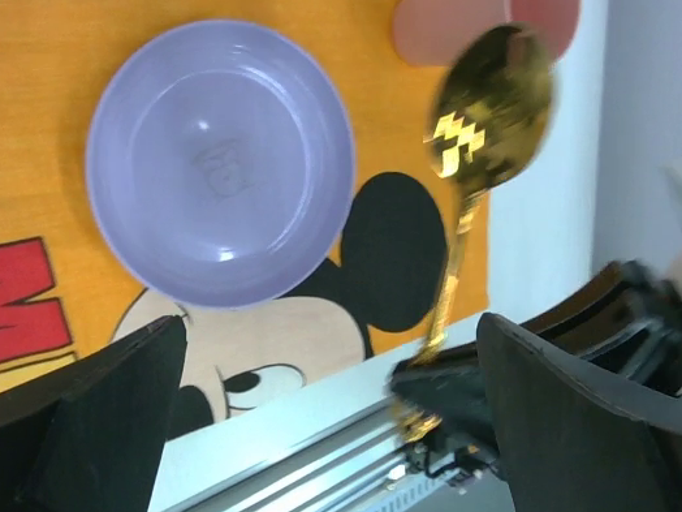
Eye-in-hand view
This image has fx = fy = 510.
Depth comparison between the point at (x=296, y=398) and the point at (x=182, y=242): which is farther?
point at (x=296, y=398)
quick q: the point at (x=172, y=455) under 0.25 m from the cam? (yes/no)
no
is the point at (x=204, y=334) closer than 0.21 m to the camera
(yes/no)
no
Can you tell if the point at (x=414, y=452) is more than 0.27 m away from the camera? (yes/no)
yes
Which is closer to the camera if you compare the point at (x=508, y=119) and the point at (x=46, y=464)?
point at (x=46, y=464)
